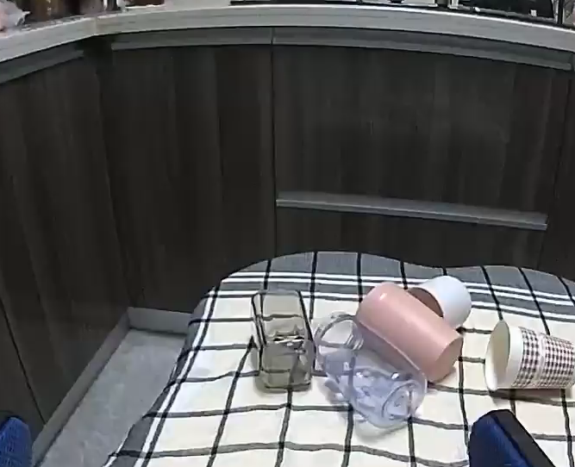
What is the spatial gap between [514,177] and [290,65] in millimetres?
505

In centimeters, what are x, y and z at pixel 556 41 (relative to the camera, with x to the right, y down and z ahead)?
(51.2, -36.6, 86.5)

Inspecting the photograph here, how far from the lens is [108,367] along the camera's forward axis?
1.24m

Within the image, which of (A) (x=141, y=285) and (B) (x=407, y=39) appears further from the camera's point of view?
(A) (x=141, y=285)

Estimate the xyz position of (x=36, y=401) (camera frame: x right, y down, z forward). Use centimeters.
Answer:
(-48.5, 32.3, 90.9)

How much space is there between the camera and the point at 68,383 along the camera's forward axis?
103.8cm

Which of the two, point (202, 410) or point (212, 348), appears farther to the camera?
point (212, 348)

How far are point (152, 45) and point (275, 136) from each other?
0.32 meters

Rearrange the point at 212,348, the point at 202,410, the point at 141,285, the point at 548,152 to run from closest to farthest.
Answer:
the point at 202,410
the point at 212,348
the point at 548,152
the point at 141,285

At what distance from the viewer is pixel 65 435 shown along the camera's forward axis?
103.1 cm

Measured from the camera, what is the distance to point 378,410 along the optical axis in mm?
452

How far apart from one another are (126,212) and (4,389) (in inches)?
20.72

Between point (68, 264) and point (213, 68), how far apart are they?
0.49 m

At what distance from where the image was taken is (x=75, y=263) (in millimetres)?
1049

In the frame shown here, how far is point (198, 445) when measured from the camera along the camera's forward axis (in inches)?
17.66

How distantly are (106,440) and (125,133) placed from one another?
675mm

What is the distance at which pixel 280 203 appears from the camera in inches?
44.60

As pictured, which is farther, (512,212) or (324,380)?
(512,212)

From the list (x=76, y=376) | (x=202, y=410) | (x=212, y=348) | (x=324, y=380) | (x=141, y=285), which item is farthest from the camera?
(x=141, y=285)

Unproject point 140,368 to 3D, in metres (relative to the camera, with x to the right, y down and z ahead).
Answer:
(-0.365, 0.334, 1.250)

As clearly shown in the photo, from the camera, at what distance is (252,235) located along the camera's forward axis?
118.0 cm

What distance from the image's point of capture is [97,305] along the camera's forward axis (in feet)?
3.82

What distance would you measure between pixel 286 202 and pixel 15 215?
0.55 meters
